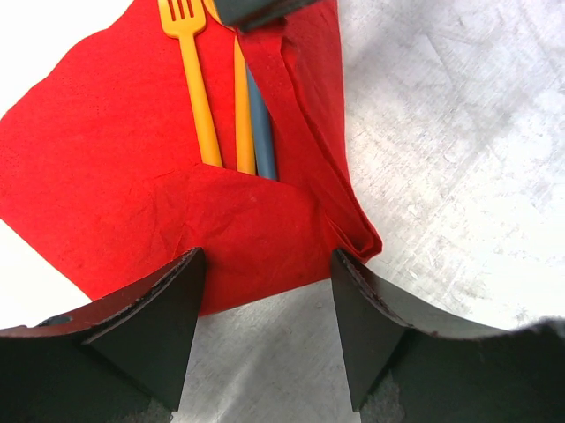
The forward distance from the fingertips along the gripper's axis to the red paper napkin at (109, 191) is 27 millimeters.
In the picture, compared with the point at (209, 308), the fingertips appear higher.
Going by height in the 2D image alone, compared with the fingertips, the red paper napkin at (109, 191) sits higher.
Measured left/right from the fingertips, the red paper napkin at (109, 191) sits 75 millimeters to the left.
